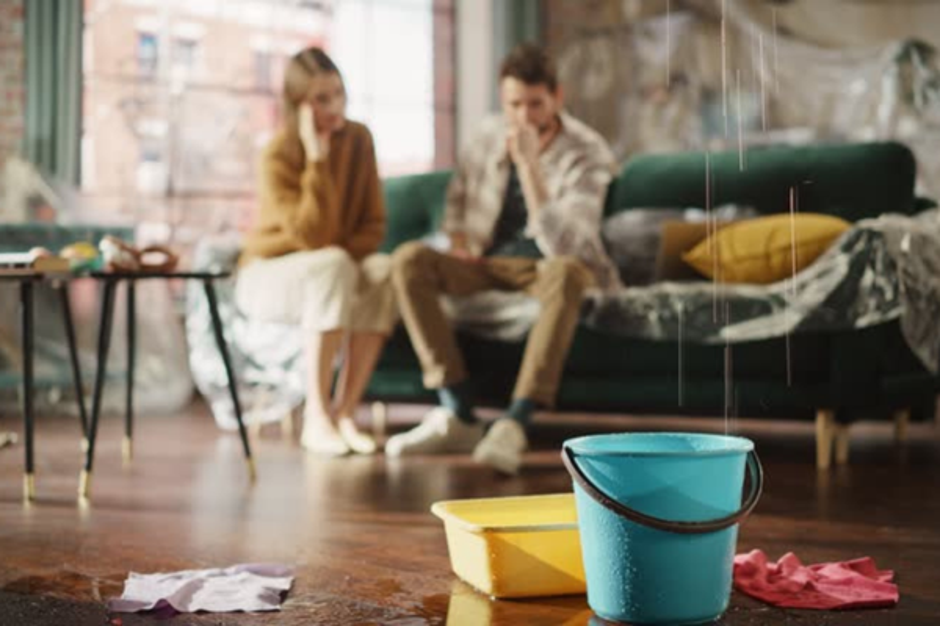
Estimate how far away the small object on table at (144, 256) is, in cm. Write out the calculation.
Edge pixels: (98, 248), (177, 264)
Physical size ~ 16.5 cm
Size in pixels = sqrt((177 - 98)**2 + (264 - 248)**2) = 81 px
Focal length ~ 1330 px
Distance = focal length * physical size / size in pixels = 1330 * 16.5 / 81 = 270.9 cm
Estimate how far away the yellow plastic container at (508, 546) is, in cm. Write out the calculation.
Edge pixels: (447, 545), (580, 545)
Physical size ~ 16.9 cm
Size in pixels = 580 - 447 = 133 px
Distance = focal length * physical size / size in pixels = 1330 * 16.9 / 133 = 169.0 cm
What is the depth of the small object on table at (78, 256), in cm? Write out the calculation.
Edge pixels: (59, 256), (101, 256)
Physical size ~ 8.5 cm
Size in pixels = 101 - 59 = 42 px
Distance = focal length * physical size / size in pixels = 1330 * 8.5 / 42 = 269.2 cm
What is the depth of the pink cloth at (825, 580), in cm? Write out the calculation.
Edge pixels: (733, 577), (898, 589)
Physical size ~ 21.0 cm
Size in pixels = sqrt((898 - 733)**2 + (589 - 577)**2) = 165 px
Distance = focal length * physical size / size in pixels = 1330 * 21.0 / 165 = 169.3 cm
